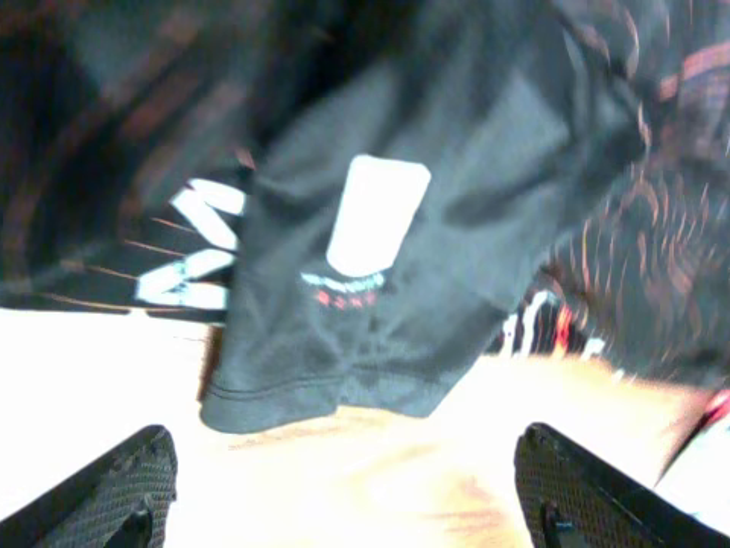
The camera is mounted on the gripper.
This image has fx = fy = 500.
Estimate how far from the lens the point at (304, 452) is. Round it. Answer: 22 centimeters
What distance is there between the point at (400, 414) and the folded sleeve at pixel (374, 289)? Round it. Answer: 9 centimeters
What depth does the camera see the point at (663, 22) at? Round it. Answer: 20 centimeters
